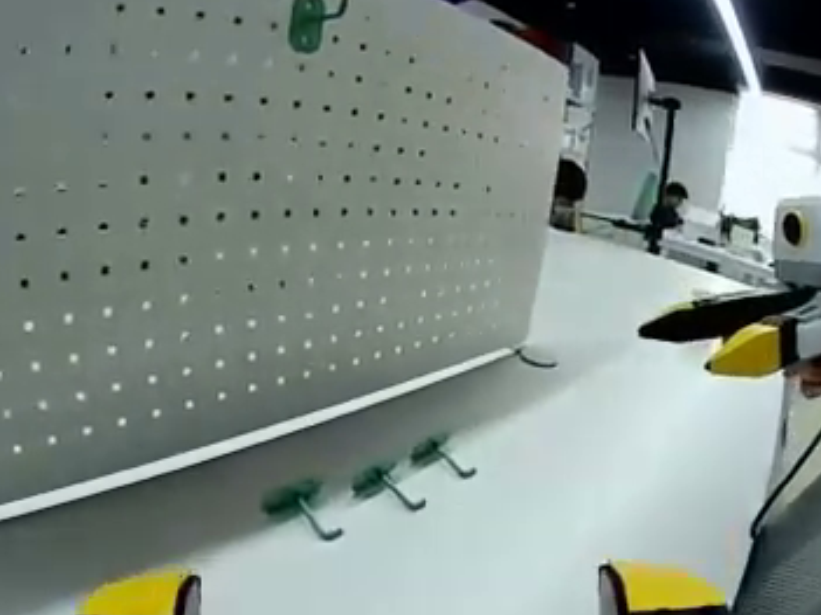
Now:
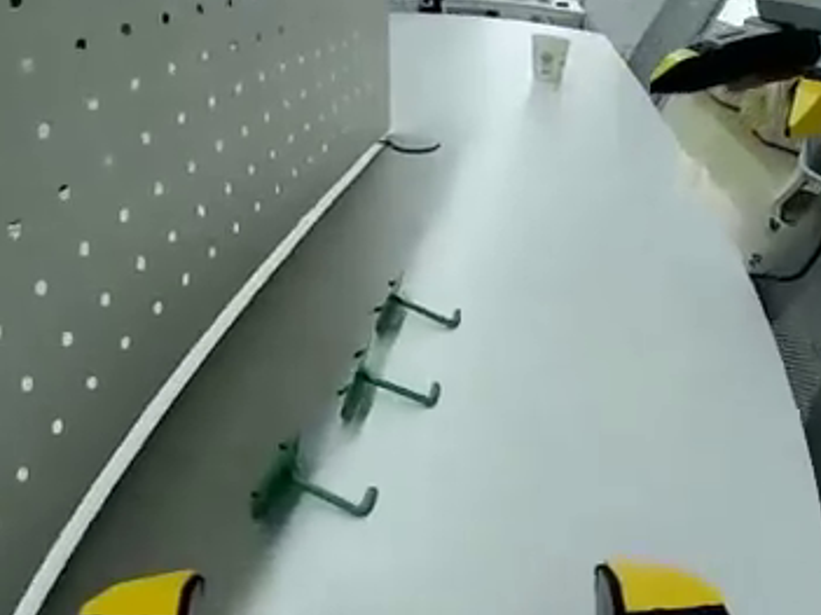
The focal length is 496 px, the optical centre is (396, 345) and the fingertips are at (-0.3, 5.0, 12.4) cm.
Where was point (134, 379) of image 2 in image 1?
[194, 426]
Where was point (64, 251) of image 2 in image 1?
[203, 324]
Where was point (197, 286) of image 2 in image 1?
[289, 388]
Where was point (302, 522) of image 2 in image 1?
[288, 528]
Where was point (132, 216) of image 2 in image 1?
[259, 326]
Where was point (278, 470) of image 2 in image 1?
[292, 492]
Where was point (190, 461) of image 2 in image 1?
[226, 479]
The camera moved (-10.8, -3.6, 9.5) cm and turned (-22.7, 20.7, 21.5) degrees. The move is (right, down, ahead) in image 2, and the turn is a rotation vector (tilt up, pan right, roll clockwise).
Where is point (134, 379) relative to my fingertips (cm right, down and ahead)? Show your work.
Same point in image 1: (194, 426)
Lens distortion: too large to triangulate
Estimated depth ~ 21.2 cm
Right of the camera ~ -12.5 cm
Down from the camera ~ 1.6 cm
From the fingertips = (right, down, depth) - fingertips = (-12.5, 1.6, 21.2) - (-0.3, 5.0, 12.4) = (-12.2, -3.4, 8.8) cm
Is that point where the fingertips would close? no
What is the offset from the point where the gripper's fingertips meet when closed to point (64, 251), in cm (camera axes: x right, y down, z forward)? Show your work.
Same point in image 1: (203, 324)
Lens distortion: too large to triangulate
Estimated depth ~ 15.6 cm
Right of the camera ~ -12.7 cm
Down from the camera ~ -3.6 cm
From the fingertips = (right, down, depth) - fingertips = (-12.7, -3.6, 15.6) - (-0.3, 5.0, 12.4) = (-12.4, -8.6, 3.2) cm
Is that point where the fingertips would close? no
